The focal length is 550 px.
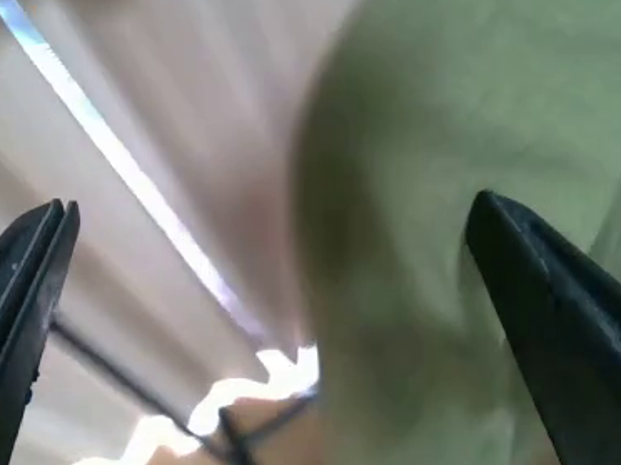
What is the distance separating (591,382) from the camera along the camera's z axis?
4.76 inches

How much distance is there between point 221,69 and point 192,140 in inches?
5.00

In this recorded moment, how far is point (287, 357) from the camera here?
4.073ft

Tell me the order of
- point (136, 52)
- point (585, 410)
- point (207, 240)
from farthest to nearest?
point (207, 240) > point (136, 52) > point (585, 410)

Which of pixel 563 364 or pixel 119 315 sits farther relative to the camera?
pixel 119 315

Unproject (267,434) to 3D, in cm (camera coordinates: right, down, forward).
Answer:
(-9.8, 45.9, 124.2)

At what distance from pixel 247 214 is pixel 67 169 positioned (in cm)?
32.9

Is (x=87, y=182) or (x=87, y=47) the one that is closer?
(x=87, y=47)

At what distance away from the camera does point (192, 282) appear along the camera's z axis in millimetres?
925

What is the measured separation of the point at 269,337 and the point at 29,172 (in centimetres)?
63.1

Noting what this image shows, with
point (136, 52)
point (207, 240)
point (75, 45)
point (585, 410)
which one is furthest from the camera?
point (207, 240)

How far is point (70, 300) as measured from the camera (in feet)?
2.77

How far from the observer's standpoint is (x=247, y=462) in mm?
1211

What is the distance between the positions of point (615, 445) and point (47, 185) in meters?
0.73

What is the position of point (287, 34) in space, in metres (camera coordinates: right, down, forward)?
(-0.032, -0.271, 0.757)

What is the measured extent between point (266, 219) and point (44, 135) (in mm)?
413

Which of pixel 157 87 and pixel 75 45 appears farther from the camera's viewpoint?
pixel 157 87

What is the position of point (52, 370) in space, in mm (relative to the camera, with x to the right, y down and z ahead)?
(-460, 248, 928)

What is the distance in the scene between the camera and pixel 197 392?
4.114ft

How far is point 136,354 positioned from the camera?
102.8 cm

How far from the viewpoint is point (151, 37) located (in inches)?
26.32

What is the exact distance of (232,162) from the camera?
834 mm

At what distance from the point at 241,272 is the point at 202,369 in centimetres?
36.3
